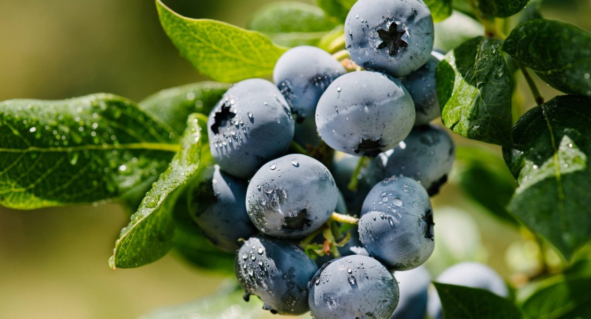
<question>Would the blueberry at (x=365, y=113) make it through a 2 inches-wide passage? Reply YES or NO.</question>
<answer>YES.</answer>
